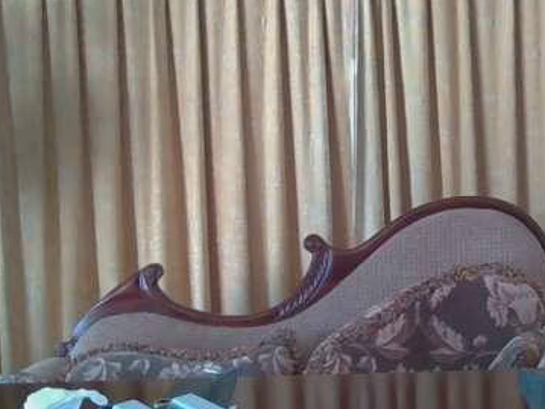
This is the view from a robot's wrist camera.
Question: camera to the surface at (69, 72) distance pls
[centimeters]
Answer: ~272.2 cm.

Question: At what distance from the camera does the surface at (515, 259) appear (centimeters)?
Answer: ~183.0 cm.

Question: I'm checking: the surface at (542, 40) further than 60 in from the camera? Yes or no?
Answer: Yes.

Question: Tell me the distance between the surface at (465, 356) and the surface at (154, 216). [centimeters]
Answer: ~151.9 cm.

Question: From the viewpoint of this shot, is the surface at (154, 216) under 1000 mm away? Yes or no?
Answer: No.

